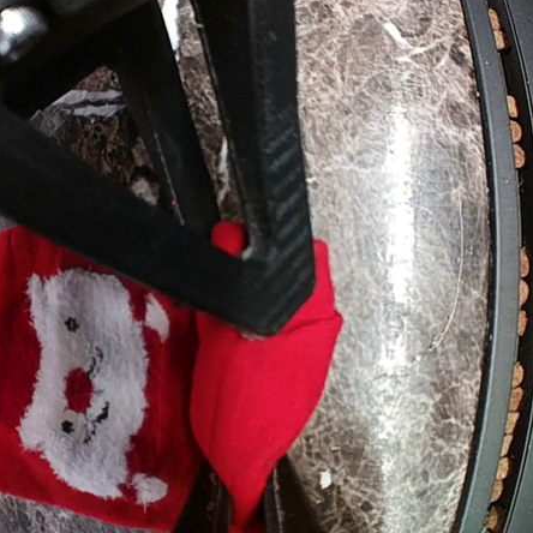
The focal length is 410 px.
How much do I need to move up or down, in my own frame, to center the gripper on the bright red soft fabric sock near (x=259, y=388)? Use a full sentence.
Aligning the fingers with the bright red soft fabric sock near (x=259, y=388), as seen in the wrist camera, takes a vertical move of 29 mm up.
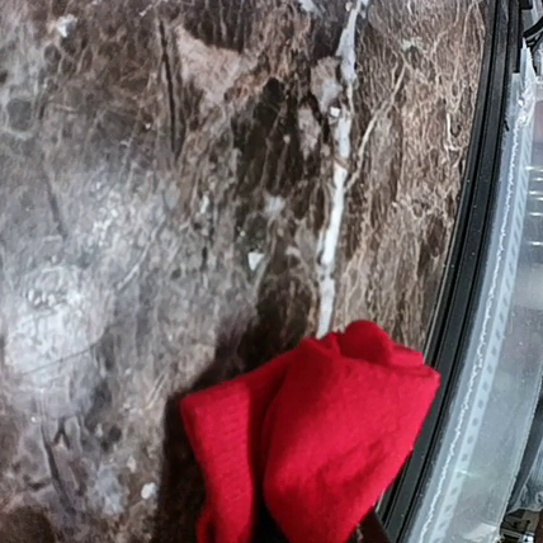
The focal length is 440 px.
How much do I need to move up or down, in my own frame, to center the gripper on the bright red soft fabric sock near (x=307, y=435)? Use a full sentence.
Aligning the fingers with the bright red soft fabric sock near (x=307, y=435), as seen in the wrist camera, takes a vertical move of 29 mm up.
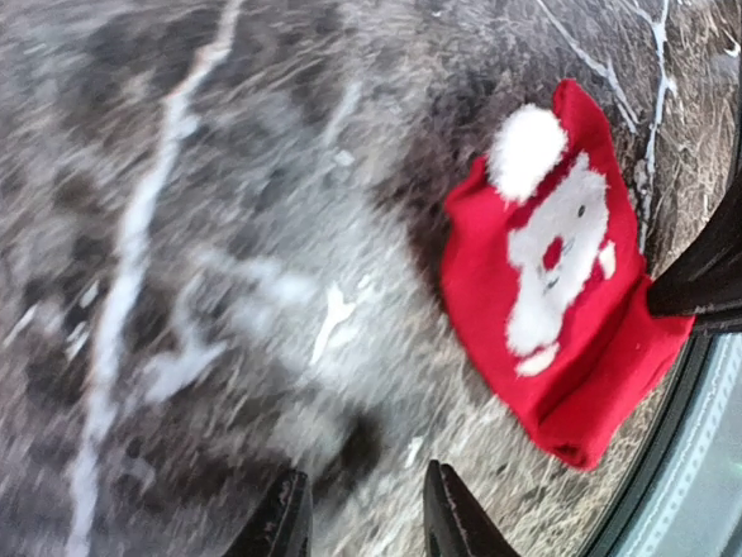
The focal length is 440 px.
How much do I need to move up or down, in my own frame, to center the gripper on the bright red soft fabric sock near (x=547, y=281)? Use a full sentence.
Aligning the fingers with the bright red soft fabric sock near (x=547, y=281), as seen in the wrist camera, takes a vertical move of 30 mm up.
